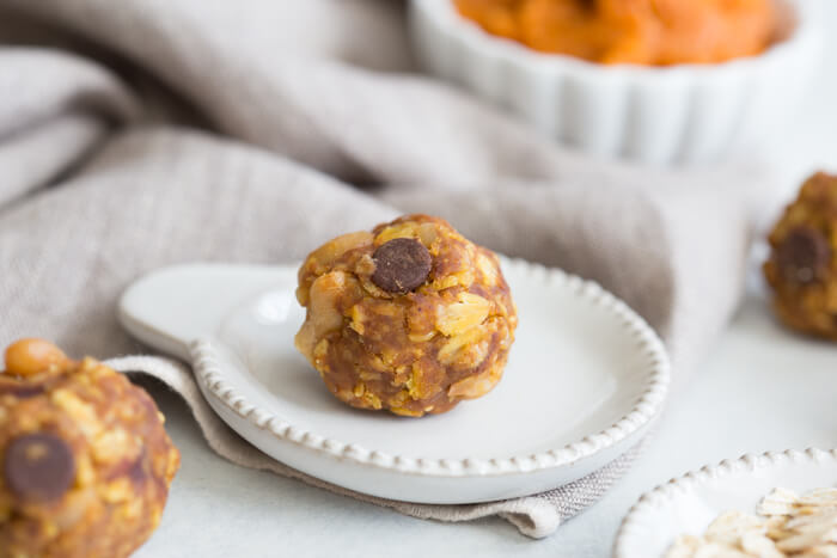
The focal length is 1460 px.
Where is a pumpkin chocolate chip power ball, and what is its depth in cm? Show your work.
Location: (407, 316)
Edge pixels: (299, 301), (512, 332)
Size in pixels = sqrt((512 - 299)**2 + (332 - 301)**2) = 215 px
Real size ~ 3.7 cm
Distance from the camera = focal length * real size / size in pixels = 1460 * 3.7 / 215 = 25.1 cm
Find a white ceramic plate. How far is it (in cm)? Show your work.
Location: (440, 455)
Edge pixels: (124, 322), (655, 412)
Size in pixels = sqrt((655 - 124)**2 + (412 - 322)**2) = 539 px
Real size ~ 9.8 cm
Distance from the camera = focal length * real size / size in pixels = 1460 * 9.8 / 539 = 26.5 cm
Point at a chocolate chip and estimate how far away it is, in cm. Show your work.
Location: (401, 265)
Edge pixels: (373, 282), (426, 250)
Size in pixels = sqrt((426 - 373)**2 + (282 - 250)**2) = 62 px
Real size ~ 1.1 cm
Distance from the camera = focal length * real size / size in pixels = 1460 * 1.1 / 62 = 25.9 cm
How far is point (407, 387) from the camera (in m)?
0.251
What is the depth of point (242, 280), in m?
0.297
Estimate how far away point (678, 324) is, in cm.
30.5
